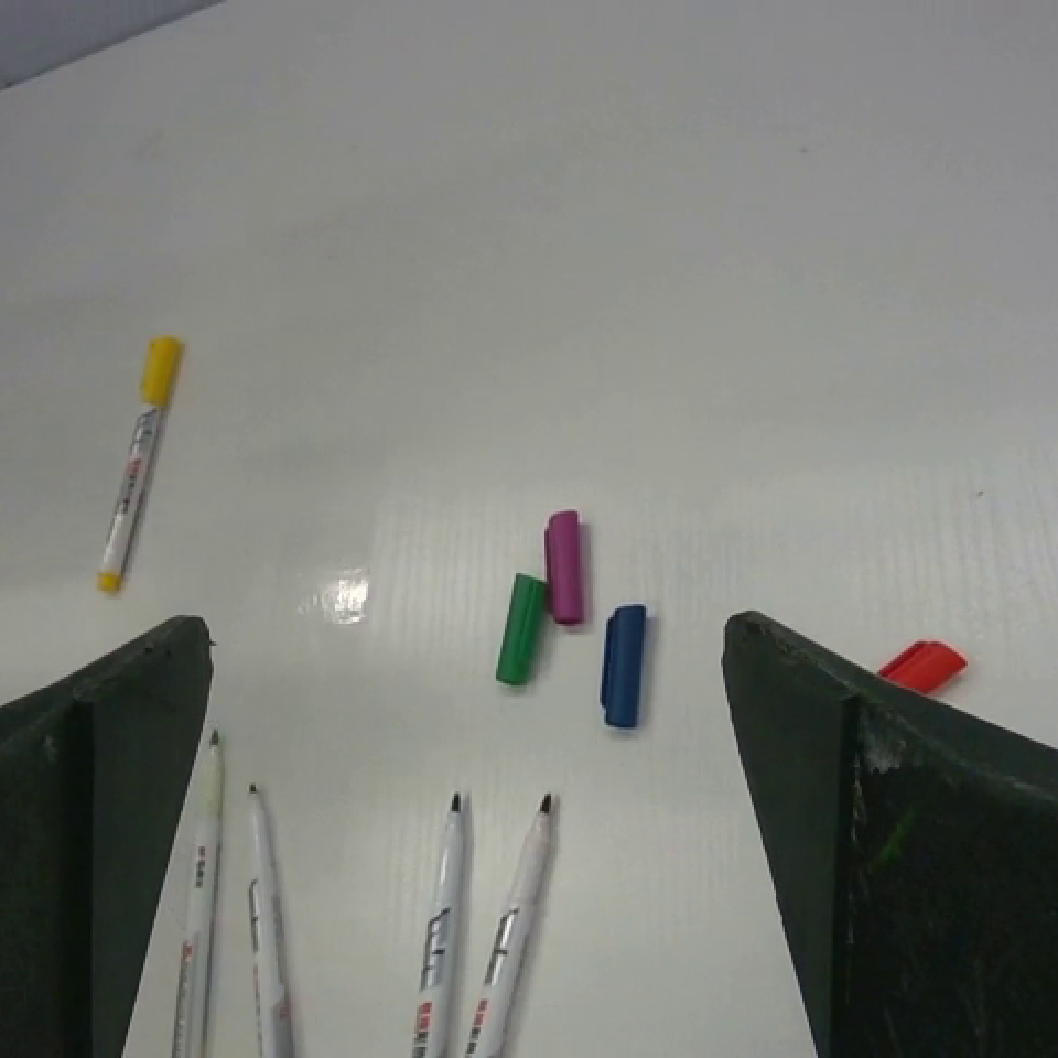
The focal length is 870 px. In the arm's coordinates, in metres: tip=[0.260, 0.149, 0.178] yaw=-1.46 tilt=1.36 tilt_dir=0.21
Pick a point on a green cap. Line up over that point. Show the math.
Green cap: at (521, 629)
Going straight down, the gripper lands at: (676, 784)
Offset right in the picture ≈ -0.047 m
Offset up in the picture ≈ 0.058 m
Picture right, in the arm's axes = (cos(yaw), sin(yaw)) = (cos(-1.46), sin(-1.46)) = (0.111, -0.994)
Picture up, in the arm's axes = (-sin(yaw), cos(yaw)) = (0.994, 0.111)
Move = offset right × picture right + offset up × picture up = -0.047 × (0.111, -0.994) + 0.058 × (0.994, 0.111) = (0.052, 0.053) m
Goal = tip + move = (0.260, 0.149) + (0.052, 0.053) = (0.312, 0.202) m
Distance to move = √(0.052² + 0.053²) = 0.074 m
Lined up before moving (within 0.02 m)? 0.074 ≥ 0.02, so no
